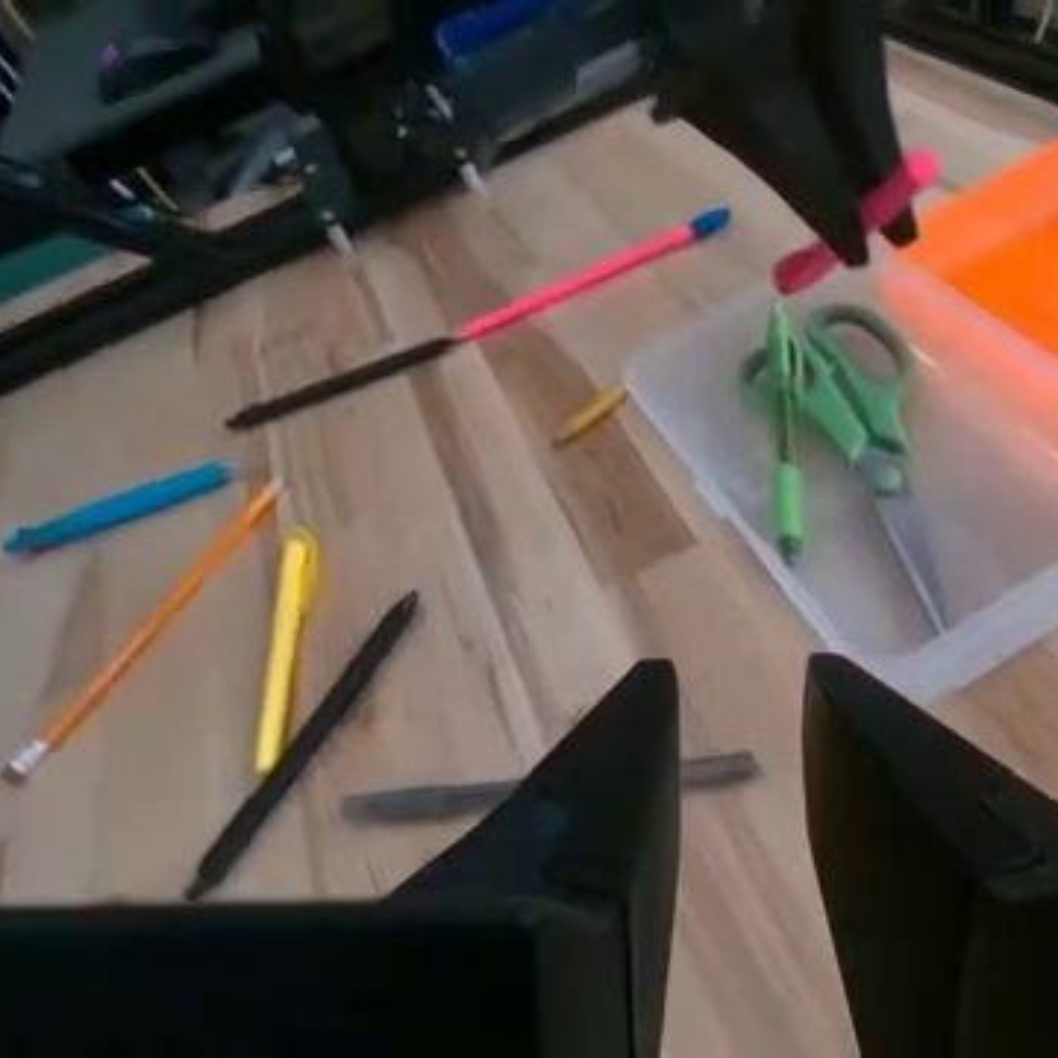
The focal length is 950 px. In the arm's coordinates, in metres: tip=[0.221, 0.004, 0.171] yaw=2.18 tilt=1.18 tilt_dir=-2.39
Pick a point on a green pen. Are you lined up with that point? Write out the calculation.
Green pen: pixel (783, 442)
Going straight down, the gripper lands: below the image
Error right in the image ≈ -0.006 m
Error up in the image ≈ 0.247 m
Image right, in the arm's axes = (cos(yaw), sin(yaw)) = (cos(2.18), sin(2.18)) = (-0.572, 0.820)
Image up, in the arm's axes = (-sin(yaw), cos(yaw)) = (-0.820, -0.572)
Move = error right × image right + error up × image up = -0.006 × (-0.572, 0.820) + 0.247 × (-0.820, -0.572) = (-0.199, -0.146) m
Goal = tip + move = (0.221, 0.004) + (-0.199, -0.146) = (0.022, -0.142) m
Distance to move = √((-0.199)² + (-0.146)²) = 0.247 m
Lined up (within 0.02 m)? 0.247 ≥ 0.02, so no
